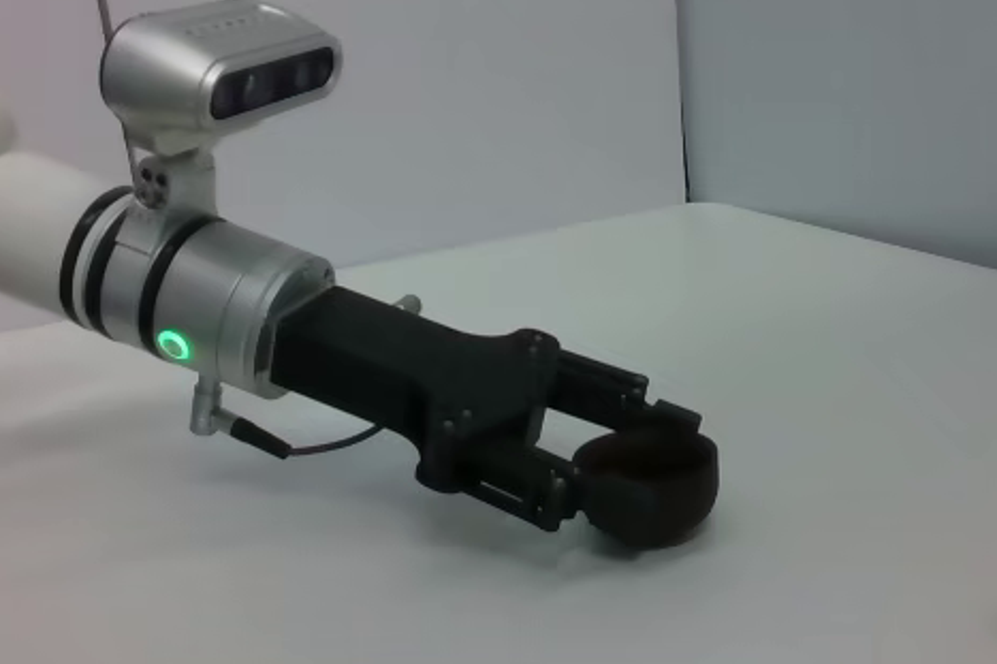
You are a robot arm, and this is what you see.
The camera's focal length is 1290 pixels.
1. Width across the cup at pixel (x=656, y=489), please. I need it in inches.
1.8in
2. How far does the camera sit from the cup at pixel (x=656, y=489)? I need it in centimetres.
42.4cm
